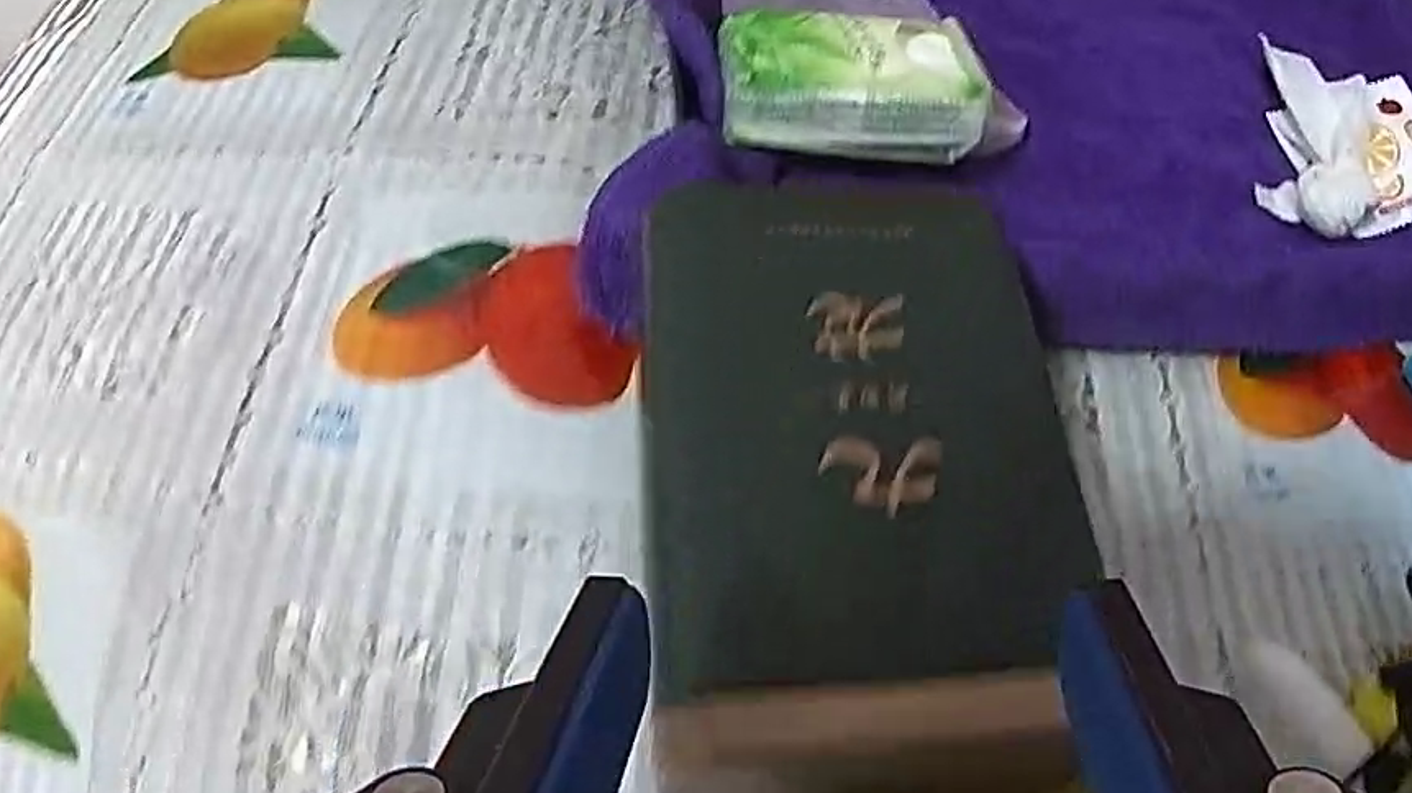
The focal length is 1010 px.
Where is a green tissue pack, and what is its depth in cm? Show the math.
Position in the image: (856, 79)
Opposite edges: (722, 76), (990, 95)
Size in pixels = √((990 − 722)² + (95 − 76)²) = 269 px
Actual size ≈ 7.7 cm
Depth = focal length × actual size ÷ size in pixels = 1010 × 7.7 ÷ 269 = 28.9 cm
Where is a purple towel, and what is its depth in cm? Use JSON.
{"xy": [1135, 128], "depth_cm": 34.8}
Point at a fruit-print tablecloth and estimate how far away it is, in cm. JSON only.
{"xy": [135, 357], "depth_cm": 22.2}
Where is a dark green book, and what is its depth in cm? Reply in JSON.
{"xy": [840, 456], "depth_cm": 17.2}
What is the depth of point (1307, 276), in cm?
26.6
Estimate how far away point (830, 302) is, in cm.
19.3
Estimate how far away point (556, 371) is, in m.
0.246
